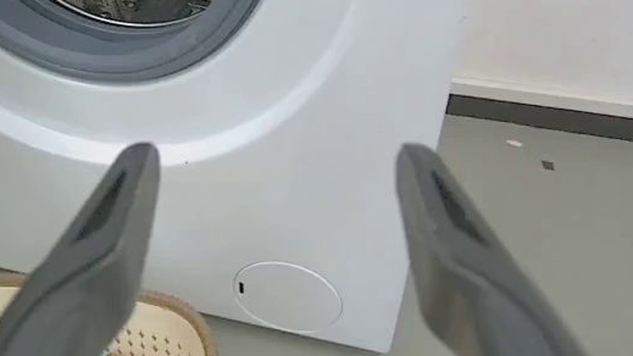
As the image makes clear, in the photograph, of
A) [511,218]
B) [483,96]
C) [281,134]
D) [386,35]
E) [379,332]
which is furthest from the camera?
[483,96]

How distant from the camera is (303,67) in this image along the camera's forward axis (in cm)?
46.5

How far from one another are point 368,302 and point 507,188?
0.40 metres

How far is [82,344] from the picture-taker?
75 mm

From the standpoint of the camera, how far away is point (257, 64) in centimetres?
47.2

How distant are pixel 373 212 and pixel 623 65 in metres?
0.61

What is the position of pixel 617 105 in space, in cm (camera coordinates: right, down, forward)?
(46.8, -11.4, 96.4)

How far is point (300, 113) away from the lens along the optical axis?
0.47m

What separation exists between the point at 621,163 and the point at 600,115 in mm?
82

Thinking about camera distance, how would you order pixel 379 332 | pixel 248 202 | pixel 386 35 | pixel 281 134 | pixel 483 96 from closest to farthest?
1. pixel 386 35
2. pixel 281 134
3. pixel 248 202
4. pixel 379 332
5. pixel 483 96

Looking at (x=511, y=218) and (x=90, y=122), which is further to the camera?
(x=511, y=218)

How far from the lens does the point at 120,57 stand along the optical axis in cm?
49.3

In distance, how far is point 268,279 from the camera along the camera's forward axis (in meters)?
0.61

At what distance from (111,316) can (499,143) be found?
3.209 ft

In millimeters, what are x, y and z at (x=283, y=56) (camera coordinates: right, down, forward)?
(-26, -95, 463)

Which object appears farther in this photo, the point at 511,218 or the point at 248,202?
the point at 511,218

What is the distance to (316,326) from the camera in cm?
64.7

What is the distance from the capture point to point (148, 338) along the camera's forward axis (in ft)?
1.86

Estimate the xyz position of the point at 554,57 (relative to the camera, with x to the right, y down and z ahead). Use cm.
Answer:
(36.4, -18.5, 93.8)

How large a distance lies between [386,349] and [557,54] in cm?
55.2

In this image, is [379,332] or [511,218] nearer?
[379,332]

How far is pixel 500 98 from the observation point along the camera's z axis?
0.99 metres

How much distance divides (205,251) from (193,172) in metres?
0.10
